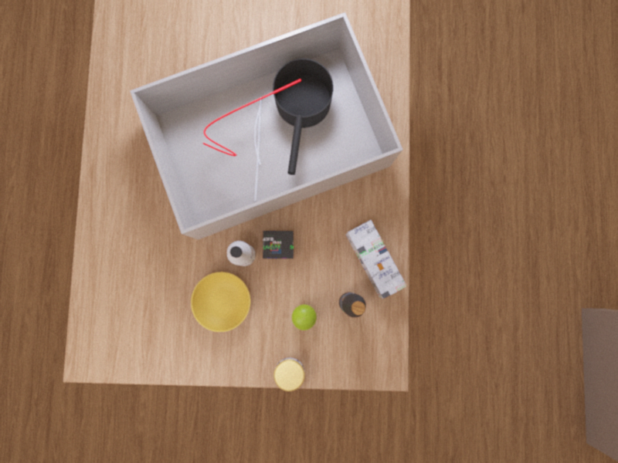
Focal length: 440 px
the spot at (175, 423) distance from viewpoint:
2.1 m
lens-to-box @ (278, 245) distance:
1.2 m
viewer distance to the spot at (376, 283):
1.2 m
the bottle @ (241, 253) depth from viewpoint:
1.1 m
nearer item, the spot at (608, 188) vs the spot at (270, 194):
The spot at (270, 194)
